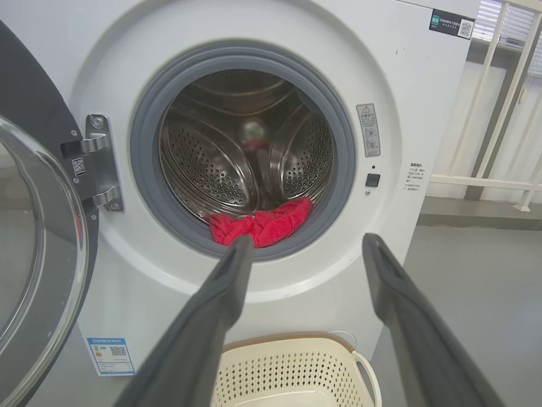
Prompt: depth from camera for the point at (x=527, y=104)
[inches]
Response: 52.7

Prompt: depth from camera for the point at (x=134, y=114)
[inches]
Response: 16.1

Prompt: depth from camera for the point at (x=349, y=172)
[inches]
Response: 17.5

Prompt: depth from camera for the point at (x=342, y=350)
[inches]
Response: 20.6

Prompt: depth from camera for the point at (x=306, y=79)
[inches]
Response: 15.3

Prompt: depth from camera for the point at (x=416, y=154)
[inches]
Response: 16.4

